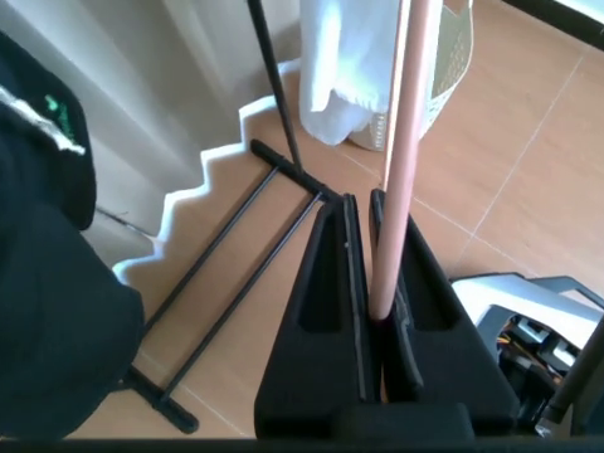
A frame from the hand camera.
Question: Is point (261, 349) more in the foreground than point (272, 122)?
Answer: yes

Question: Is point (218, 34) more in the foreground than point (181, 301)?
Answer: yes

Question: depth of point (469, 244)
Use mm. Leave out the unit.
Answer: 1185

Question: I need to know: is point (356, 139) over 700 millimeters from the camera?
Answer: yes

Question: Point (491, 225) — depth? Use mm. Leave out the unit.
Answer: 1192

